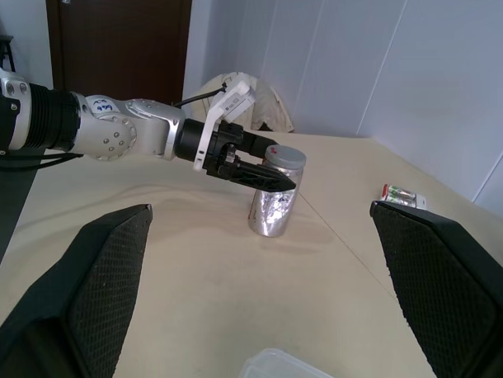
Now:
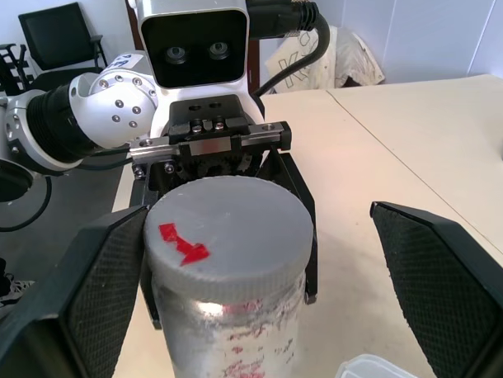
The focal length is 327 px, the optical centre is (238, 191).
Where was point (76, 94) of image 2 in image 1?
moved
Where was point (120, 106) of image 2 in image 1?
moved
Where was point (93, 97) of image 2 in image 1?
moved
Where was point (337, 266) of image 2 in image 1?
[247, 282]
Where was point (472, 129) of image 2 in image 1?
[358, 178]
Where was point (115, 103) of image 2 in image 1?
moved
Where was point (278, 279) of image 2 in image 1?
moved
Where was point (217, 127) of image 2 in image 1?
moved
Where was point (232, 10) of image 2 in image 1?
moved
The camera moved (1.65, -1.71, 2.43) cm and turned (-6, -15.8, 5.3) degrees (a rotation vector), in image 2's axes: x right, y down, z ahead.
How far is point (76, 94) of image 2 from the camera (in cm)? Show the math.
In image 1: it moved, so can't triangulate
Depth ≈ 24.1 cm
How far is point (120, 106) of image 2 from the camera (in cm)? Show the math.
In image 1: it moved, so can't triangulate
Depth ≈ 24.3 cm
